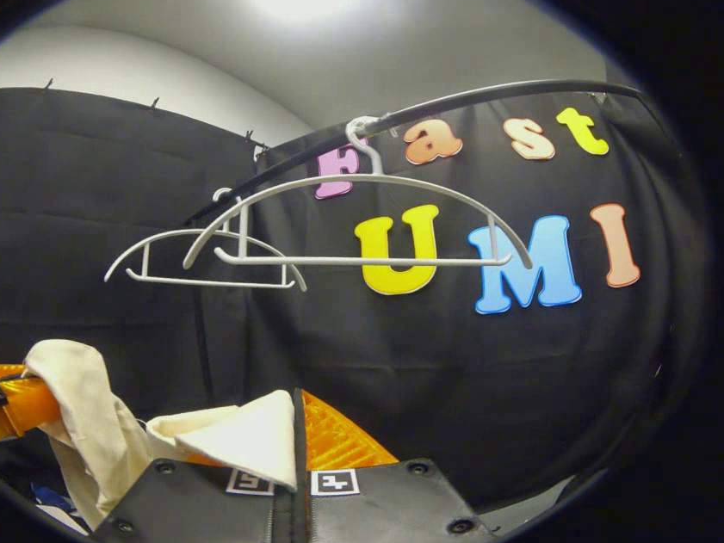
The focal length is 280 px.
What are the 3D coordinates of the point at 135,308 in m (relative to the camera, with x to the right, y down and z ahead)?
(-0.701, 0.136, 0.645)

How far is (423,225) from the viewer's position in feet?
3.052

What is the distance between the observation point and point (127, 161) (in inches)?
25.67

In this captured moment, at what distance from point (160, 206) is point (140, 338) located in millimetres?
546

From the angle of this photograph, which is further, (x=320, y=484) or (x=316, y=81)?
(x=316, y=81)

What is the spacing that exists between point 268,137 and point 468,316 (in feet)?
7.347

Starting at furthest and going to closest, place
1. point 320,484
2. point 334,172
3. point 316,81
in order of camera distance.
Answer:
point 316,81 > point 334,172 > point 320,484

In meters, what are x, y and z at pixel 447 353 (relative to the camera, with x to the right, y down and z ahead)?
(0.276, 0.278, 0.798)

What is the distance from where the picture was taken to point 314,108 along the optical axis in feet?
7.716

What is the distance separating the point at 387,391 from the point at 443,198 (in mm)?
752

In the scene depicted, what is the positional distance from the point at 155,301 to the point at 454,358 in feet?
3.230

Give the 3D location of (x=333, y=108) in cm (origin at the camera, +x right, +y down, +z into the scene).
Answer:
(-17.6, -189.4, 238.4)

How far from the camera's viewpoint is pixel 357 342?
36.22 inches

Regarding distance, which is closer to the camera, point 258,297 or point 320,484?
point 320,484

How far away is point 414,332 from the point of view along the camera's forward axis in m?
0.857

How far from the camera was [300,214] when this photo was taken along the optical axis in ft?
3.778

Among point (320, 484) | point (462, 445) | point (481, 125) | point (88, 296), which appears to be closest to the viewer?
point (320, 484)

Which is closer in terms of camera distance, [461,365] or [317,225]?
[461,365]

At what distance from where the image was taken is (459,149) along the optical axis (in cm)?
90.6

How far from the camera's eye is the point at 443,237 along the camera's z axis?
894 millimetres

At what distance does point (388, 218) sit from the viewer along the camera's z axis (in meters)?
0.996

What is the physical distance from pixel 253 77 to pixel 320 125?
1.014m

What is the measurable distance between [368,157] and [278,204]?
1.542ft
